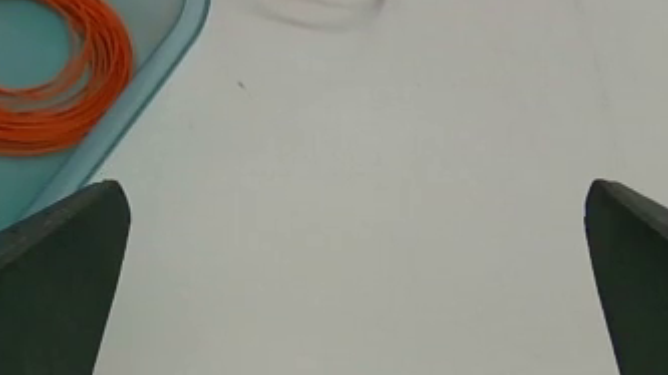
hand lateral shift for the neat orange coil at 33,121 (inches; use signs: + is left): 7.5
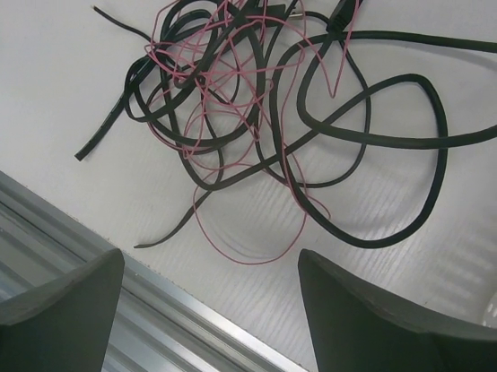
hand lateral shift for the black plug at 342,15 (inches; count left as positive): -3.6
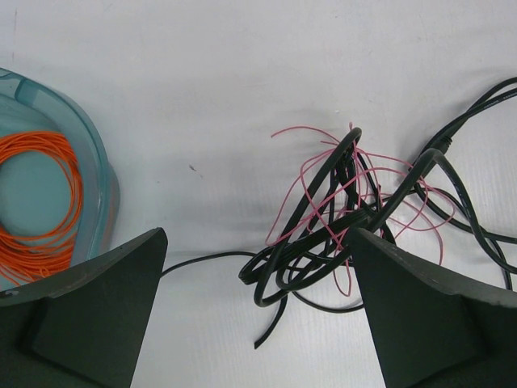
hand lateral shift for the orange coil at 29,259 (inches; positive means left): 8.0
